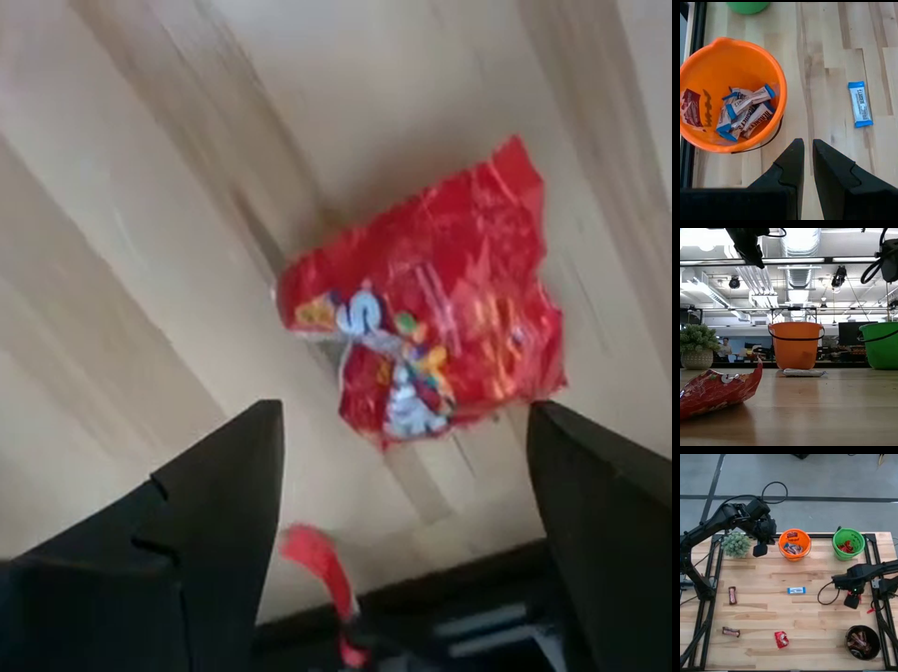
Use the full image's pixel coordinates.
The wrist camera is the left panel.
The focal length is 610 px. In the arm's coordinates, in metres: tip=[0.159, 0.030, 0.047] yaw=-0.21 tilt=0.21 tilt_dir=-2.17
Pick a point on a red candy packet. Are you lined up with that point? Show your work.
Red candy packet: at (422, 327)
Where the gripper would land: (423, 334)
Offset right in the image ~ 0.000 m
Offset up in the image ~ 0.001 m
Image right, in the arm's axes = (cos(yaw), sin(yaw)) = (cos(-0.21), sin(-0.21)) = (0.978, -0.208)
Image up, in the arm's axes = (-sin(yaw), cos(yaw)) = (0.208, 0.978)
Move = offset right * image right + offset up * image up = 0.000 * (0.978, -0.208) + 0.001 * (0.208, 0.978) = (0.000, 0.001) m
Target = tip + move = (0.159, 0.030) + (0.000, 0.001) = (0.159, 0.031) m
Distance to move = sqrt(0.000**2 + 0.001**2) = 0.001 m
Lined up (within 0.02 m)? 0.001 < 0.02, so yes
